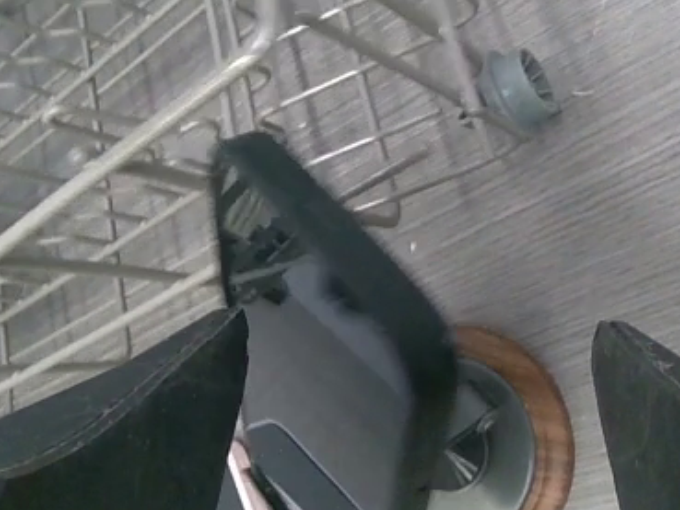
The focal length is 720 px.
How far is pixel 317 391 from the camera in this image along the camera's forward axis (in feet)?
0.547

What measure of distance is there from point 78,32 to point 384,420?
1.328 feet

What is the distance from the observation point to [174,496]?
11.2 cm

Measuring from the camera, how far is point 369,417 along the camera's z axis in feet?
0.482

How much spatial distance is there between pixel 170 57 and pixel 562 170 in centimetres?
25.2

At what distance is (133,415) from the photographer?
9.7 cm

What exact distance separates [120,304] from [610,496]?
29.2 cm

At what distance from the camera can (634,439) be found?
11.2 centimetres

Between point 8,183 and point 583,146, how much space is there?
39.3 cm

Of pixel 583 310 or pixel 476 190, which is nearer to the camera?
pixel 583 310

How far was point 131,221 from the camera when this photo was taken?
0.432 m

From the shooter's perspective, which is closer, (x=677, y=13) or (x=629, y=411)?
(x=629, y=411)

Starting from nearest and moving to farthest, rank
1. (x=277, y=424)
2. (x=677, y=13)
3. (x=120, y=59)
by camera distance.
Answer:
(x=277, y=424)
(x=677, y=13)
(x=120, y=59)

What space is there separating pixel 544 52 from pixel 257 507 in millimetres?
241

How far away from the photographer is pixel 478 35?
300 millimetres

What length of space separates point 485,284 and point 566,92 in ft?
0.270

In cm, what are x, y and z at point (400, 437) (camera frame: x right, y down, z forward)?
(1.2, 3.5, 13.7)

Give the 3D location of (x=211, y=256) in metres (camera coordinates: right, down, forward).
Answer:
(-0.067, 0.001, 0.392)

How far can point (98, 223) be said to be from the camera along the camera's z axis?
1.493 feet

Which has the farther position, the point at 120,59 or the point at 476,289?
the point at 120,59

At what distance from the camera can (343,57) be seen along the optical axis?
0.344 metres

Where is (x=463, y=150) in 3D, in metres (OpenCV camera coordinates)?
(0.052, -0.044, 0.299)

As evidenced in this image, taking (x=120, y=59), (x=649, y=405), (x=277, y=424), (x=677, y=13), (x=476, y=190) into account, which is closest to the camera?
(x=649, y=405)
